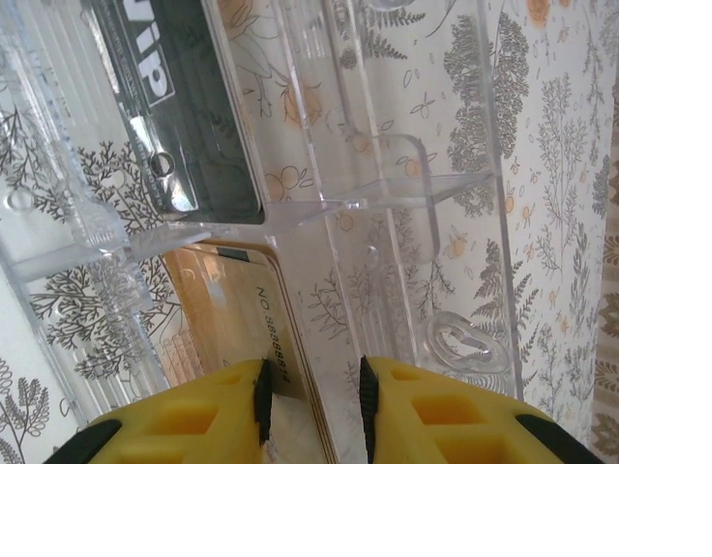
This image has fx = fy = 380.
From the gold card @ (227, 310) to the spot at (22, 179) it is 7.6 centimeters.
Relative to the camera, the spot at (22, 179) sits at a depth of 11.4 centimeters.
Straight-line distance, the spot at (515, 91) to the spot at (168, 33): 25.0 centimeters.
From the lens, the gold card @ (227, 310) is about 10.1 centimeters away.
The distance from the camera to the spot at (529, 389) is 31.0 centimeters.
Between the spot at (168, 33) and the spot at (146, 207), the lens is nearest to the spot at (168, 33).
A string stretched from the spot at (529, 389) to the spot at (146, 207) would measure 32.8 centimeters.
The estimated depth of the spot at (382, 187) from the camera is 19.5 centimeters.
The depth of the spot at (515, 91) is 25.4 centimeters.
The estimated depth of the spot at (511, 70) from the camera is 24.9 centimeters.
